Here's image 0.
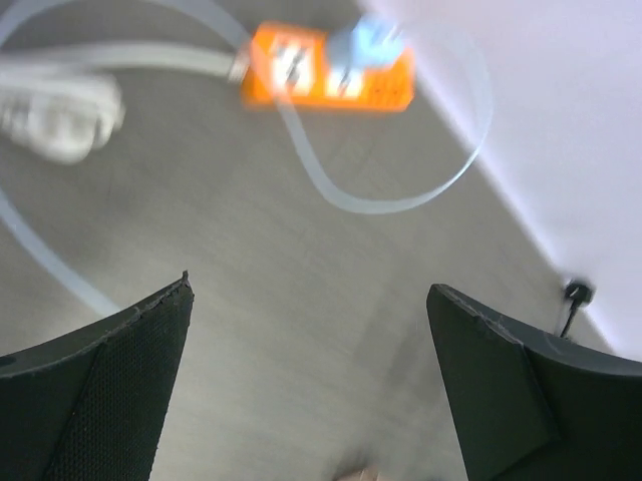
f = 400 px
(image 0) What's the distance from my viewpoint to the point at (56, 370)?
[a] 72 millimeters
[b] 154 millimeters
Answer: [a] 72 millimeters
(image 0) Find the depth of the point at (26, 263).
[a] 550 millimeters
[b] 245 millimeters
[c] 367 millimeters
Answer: [b] 245 millimeters
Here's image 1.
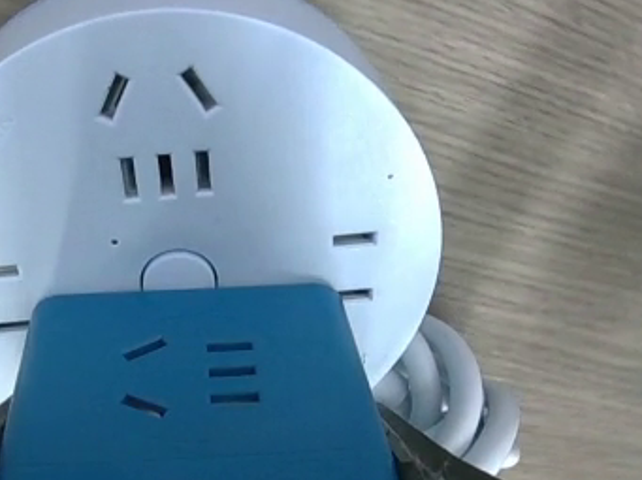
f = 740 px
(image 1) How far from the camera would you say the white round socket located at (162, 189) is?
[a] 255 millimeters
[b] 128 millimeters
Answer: [b] 128 millimeters
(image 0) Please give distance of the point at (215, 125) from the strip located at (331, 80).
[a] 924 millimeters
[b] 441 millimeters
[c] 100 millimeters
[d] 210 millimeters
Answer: [c] 100 millimeters
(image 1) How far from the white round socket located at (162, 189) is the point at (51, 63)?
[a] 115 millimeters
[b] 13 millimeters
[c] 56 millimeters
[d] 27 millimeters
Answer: [d] 27 millimeters
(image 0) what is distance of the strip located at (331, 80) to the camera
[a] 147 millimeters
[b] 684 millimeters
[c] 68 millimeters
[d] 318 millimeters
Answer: [d] 318 millimeters
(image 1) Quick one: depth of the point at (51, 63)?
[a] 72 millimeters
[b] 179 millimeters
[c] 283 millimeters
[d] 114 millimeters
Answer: [d] 114 millimeters
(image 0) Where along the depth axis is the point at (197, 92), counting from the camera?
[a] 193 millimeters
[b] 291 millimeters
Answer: [b] 291 millimeters
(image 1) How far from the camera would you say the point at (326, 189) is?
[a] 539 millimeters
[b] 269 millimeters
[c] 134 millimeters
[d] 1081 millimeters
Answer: [c] 134 millimeters
